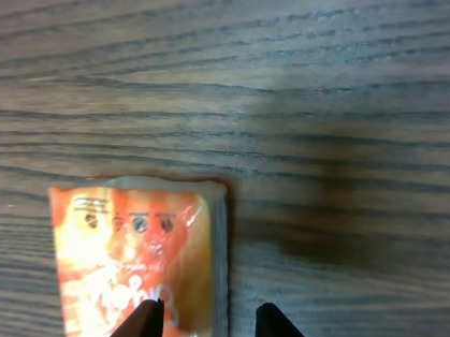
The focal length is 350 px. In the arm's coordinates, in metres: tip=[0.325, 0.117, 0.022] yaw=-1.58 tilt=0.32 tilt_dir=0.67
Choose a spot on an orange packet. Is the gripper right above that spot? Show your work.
Orange packet: pixel (140, 225)
Spot straight below the gripper: (215, 309)
Gap right in the picture ≈ -0.021 m
Gap up in the picture ≈ 0.025 m
Picture right, in the arm's axes = (cos(yaw), sin(yaw)) = (cos(-1.58), sin(-1.58)) = (-0.009, -1.000)
Picture up, in the arm's axes = (-sin(yaw), cos(yaw)) = (1.000, -0.009)
Move = gap right × picture right + gap up × picture up = -0.021 × (-0.009, -1.000) + 0.025 × (1.000, -0.009) = (0.025, 0.021) m
Goal = tip + move = (0.325, 0.117) + (0.025, 0.021) = (0.350, 0.138) m
Length of the move = √(0.025² + 0.021²) = 0.033 m
Lined up (within 0.02 m)? 0.033 ≥ 0.02, so no
